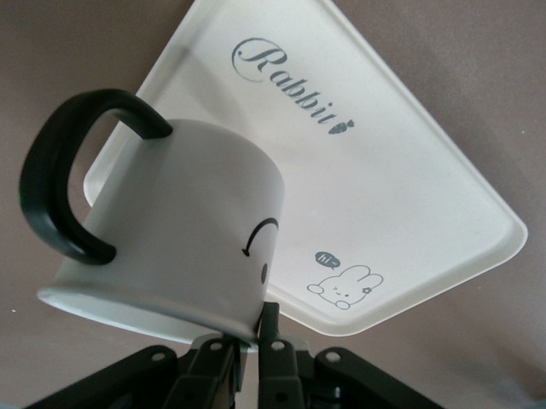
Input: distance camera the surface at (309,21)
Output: 0.176 meters
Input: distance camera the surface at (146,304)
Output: 0.112 meters
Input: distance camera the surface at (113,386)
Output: 0.095 meters
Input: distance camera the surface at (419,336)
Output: 0.379 meters
